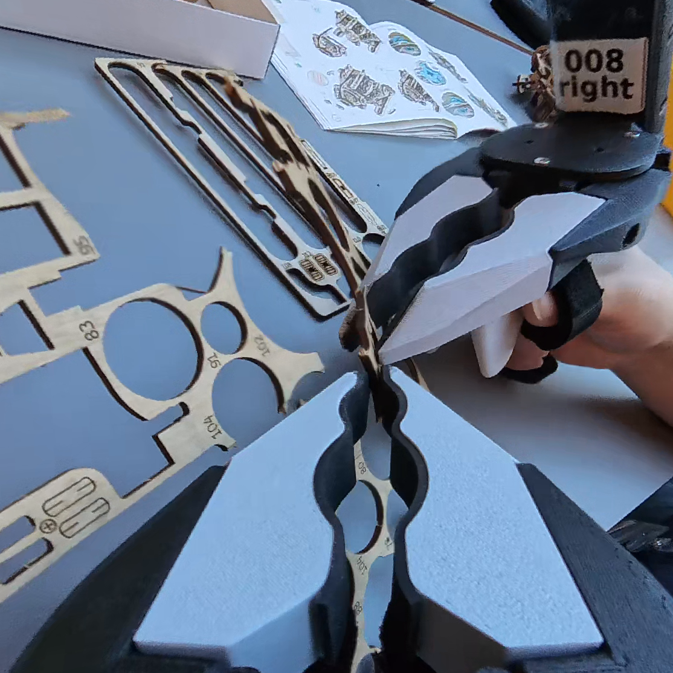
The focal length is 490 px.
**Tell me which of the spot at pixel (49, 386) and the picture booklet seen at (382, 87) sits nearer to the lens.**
The spot at pixel (49, 386), I think.

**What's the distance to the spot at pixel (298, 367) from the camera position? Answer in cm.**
20.9 cm or so.

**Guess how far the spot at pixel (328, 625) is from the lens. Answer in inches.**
Maybe 2.6 in.

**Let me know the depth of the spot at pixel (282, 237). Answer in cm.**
Maybe 25.7 cm.

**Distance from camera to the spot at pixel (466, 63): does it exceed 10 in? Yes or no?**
yes

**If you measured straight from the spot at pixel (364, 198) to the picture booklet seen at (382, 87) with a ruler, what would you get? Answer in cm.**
My estimate is 13.1 cm.

